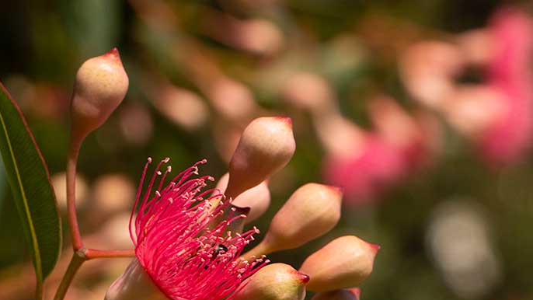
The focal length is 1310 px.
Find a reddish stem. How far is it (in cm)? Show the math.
Location: (71, 191)
Edge pixels: (71, 132), (74, 250)
Size in pixels = sqrt((74 - 71)**2 + (250 - 132)**2) = 118 px
Real size ~ 2.4 cm
Depth = focal length * real size / size in pixels = 1310 * 2.4 / 118 = 26.6 cm
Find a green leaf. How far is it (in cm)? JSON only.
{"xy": [21, 167], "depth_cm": 27.0}
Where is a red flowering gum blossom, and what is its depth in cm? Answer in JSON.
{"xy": [189, 239], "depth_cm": 27.6}
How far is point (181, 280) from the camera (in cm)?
26.9
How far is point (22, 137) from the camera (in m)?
0.267
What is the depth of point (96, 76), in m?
0.267
